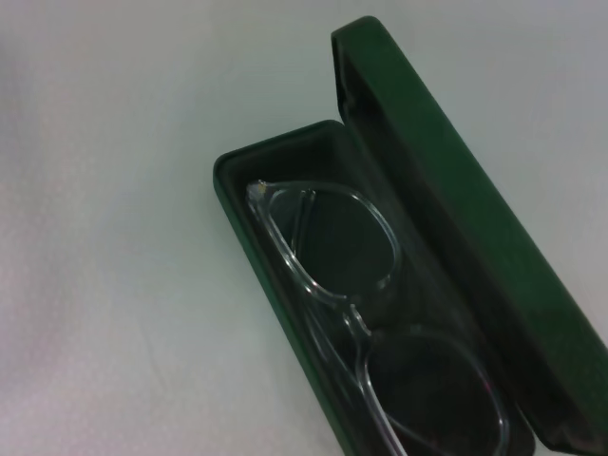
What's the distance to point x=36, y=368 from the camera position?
About 21.7cm.
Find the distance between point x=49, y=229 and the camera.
Roughly 24.2cm from the viewpoint.
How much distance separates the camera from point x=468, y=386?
That's 22.2cm.
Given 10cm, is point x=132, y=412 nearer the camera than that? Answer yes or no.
no
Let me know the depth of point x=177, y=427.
It's roughly 21.6cm from the lens.
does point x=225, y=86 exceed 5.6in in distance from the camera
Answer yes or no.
yes
